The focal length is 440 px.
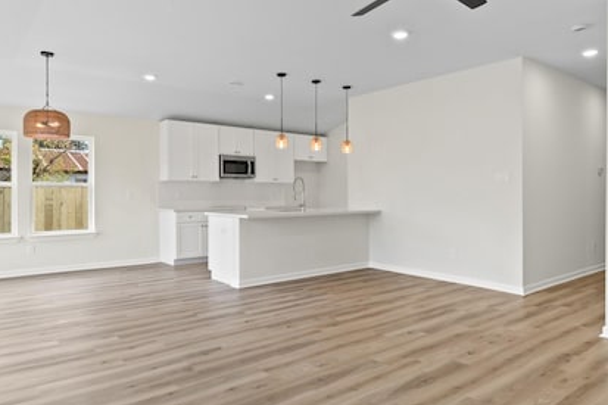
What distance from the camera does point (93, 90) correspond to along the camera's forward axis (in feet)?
18.8

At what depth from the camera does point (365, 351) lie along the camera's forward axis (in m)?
3.14

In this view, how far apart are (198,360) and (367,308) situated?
6.25 ft

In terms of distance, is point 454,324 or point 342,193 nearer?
point 454,324

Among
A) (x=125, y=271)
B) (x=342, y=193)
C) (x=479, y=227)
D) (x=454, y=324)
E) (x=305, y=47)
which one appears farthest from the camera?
(x=342, y=193)

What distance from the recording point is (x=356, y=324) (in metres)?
3.77

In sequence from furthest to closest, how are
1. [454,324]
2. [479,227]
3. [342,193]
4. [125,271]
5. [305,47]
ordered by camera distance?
[342,193] > [125,271] > [479,227] > [305,47] > [454,324]

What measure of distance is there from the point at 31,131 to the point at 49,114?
0.22 meters

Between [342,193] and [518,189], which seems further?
[342,193]

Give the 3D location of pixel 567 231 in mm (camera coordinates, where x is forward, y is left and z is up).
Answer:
(5604, -3258, -371)

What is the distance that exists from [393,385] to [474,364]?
2.24 ft

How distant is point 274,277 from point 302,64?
2615 mm

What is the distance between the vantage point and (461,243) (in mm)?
5481

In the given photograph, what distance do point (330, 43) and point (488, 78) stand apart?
2022 millimetres

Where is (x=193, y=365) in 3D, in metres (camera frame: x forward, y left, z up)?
(2.85, 0.74, -1.09)

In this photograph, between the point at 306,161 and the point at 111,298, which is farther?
the point at 306,161

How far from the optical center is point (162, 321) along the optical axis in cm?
382

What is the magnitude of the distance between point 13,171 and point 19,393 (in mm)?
4546

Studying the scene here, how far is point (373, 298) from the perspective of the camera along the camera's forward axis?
4696 mm

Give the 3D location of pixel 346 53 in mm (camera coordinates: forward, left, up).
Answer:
(4764, -449, 1604)

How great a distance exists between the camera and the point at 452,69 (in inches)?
213

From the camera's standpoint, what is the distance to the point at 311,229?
19.4 feet

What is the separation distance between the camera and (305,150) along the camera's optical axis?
8.62 m
